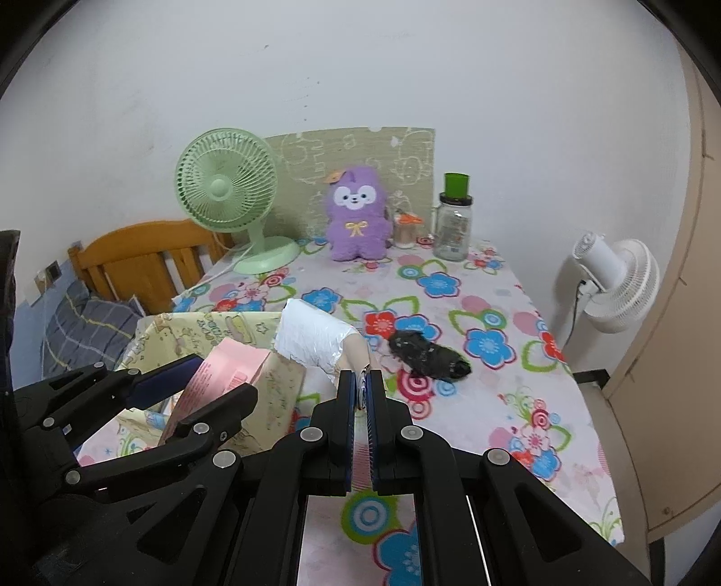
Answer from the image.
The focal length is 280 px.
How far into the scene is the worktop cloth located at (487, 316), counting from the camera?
424 millimeters
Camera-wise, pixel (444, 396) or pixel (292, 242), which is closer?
Pixel (444, 396)
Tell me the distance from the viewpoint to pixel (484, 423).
272 millimeters
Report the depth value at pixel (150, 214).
683 millimeters
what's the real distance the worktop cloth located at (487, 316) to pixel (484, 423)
205 millimeters
